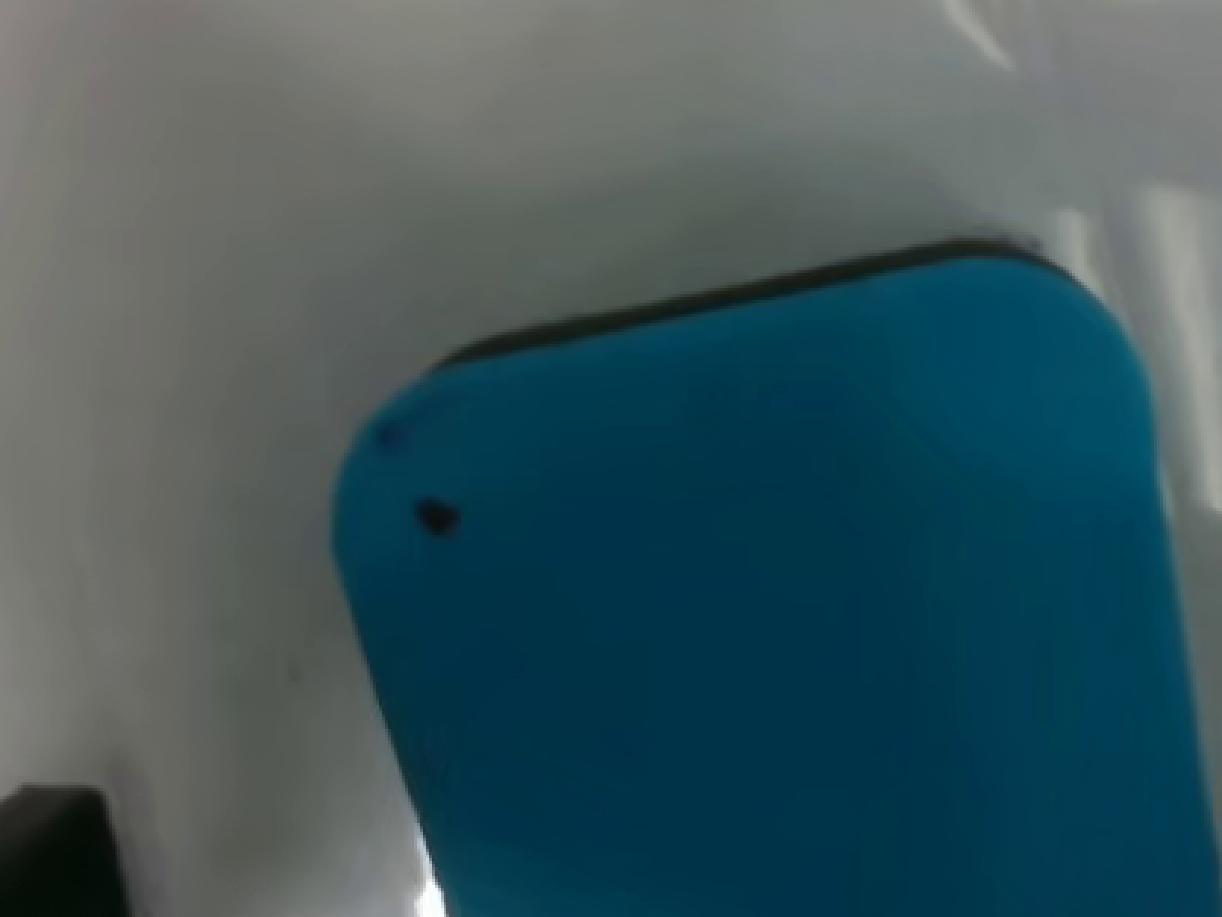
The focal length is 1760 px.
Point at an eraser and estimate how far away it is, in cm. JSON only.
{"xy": [782, 730], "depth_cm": 11.1}
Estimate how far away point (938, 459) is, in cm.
10.8
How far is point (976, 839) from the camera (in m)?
0.112
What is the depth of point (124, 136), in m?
0.117
